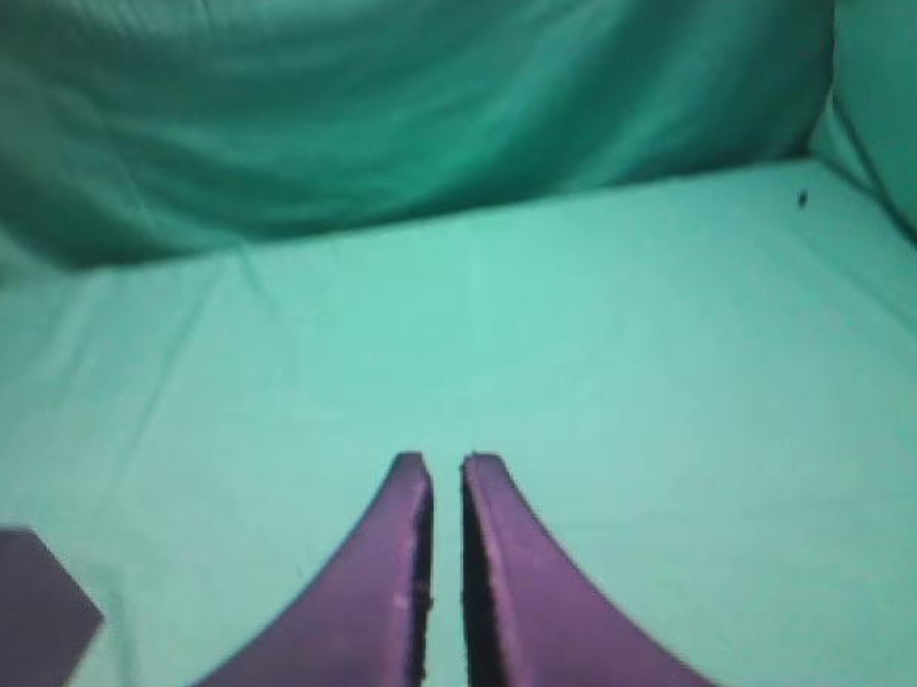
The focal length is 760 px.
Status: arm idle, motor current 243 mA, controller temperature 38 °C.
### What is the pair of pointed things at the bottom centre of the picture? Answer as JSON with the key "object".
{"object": "gripper fingers"}

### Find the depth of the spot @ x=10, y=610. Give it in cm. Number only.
35.0

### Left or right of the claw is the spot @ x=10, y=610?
left

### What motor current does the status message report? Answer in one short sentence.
The motor current is 243 mA.

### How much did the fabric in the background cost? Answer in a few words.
Can't tell from the photo

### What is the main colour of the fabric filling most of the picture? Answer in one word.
Green

